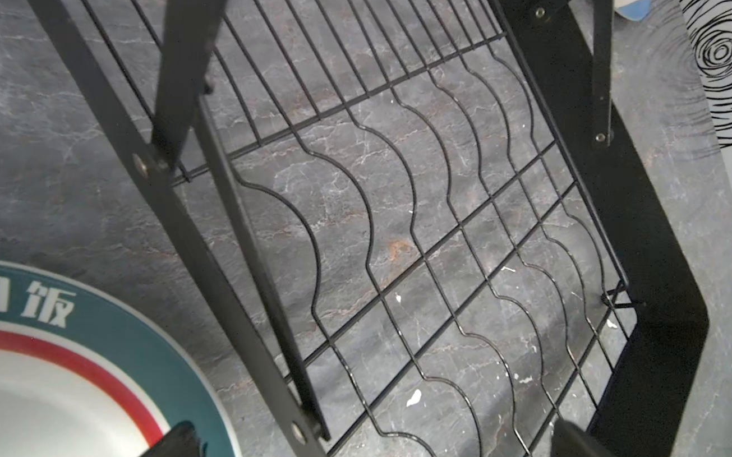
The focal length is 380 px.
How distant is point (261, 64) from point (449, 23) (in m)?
0.160

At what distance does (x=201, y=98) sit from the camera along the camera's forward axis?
82 millimetres

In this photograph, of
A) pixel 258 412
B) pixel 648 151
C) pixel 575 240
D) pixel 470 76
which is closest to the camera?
pixel 258 412

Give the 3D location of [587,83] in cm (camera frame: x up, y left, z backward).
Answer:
(9.8, -16.1, -26.5)

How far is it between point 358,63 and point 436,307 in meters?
0.148

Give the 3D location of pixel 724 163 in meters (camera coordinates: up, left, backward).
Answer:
(0.101, -0.595, -0.600)

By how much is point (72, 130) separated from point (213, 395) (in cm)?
11.9

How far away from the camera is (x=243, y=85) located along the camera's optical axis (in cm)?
19.5

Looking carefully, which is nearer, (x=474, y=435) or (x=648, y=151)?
(x=474, y=435)

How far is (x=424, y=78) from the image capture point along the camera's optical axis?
0.848ft

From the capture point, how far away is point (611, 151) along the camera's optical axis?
10.78 inches

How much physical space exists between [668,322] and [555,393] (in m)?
0.115

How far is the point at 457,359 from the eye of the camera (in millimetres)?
233

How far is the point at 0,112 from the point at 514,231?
289 millimetres

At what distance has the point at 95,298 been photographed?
13.7 cm

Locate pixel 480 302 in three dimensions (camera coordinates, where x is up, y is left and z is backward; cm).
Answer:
(-4.6, -7.7, -24.9)

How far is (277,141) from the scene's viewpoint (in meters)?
0.199

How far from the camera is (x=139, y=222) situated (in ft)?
0.552

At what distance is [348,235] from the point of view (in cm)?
21.0

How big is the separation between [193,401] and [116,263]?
0.064m

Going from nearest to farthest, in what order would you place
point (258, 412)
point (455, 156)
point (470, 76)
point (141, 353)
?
point (141, 353) < point (258, 412) < point (455, 156) < point (470, 76)

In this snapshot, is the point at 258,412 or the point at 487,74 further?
the point at 487,74

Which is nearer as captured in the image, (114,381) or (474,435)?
(114,381)
